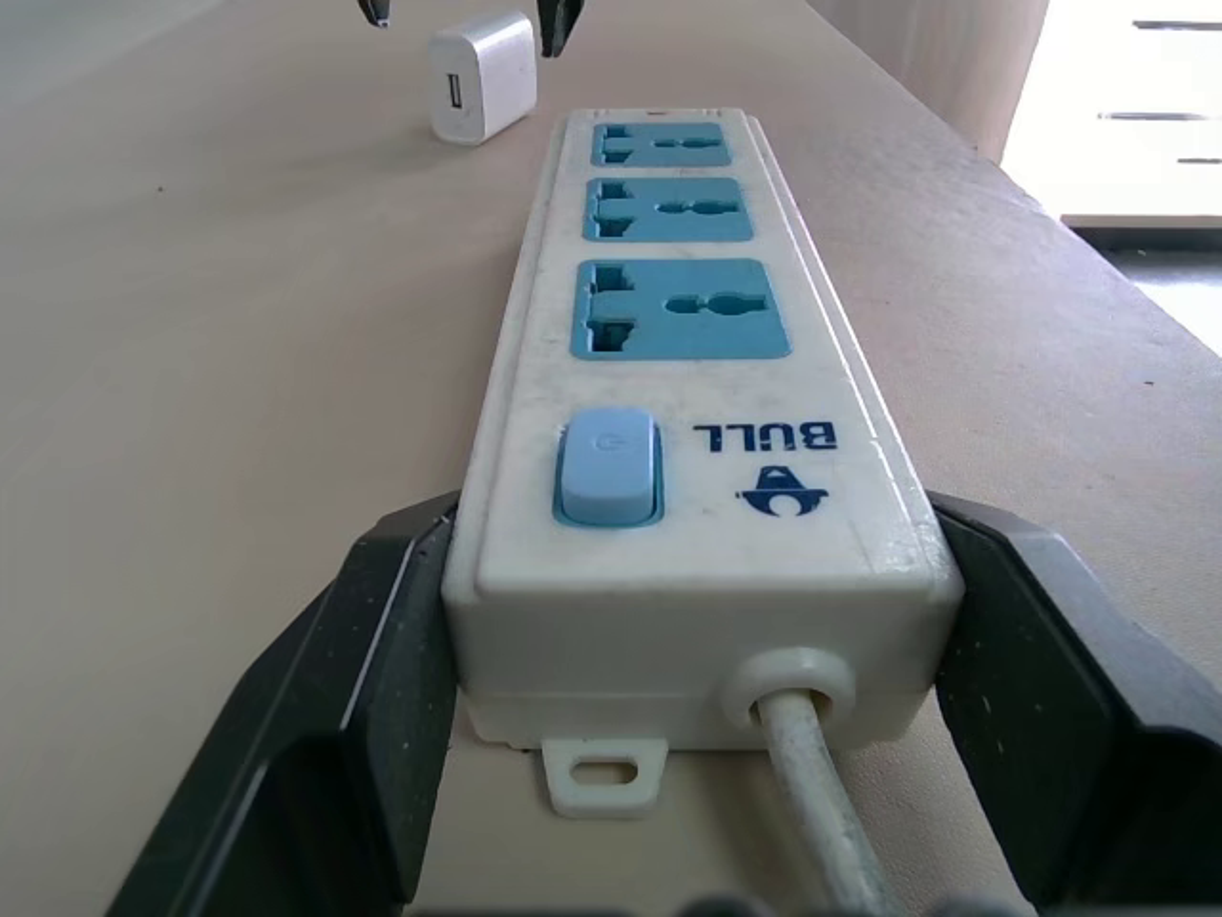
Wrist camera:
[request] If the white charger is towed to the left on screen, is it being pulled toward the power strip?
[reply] No
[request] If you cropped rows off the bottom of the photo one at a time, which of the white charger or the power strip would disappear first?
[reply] The power strip
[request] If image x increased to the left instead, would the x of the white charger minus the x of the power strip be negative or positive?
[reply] Positive
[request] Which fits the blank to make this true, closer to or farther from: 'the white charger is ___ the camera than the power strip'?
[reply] Farther from
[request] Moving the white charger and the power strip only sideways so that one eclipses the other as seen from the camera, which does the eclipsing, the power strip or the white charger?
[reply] The power strip
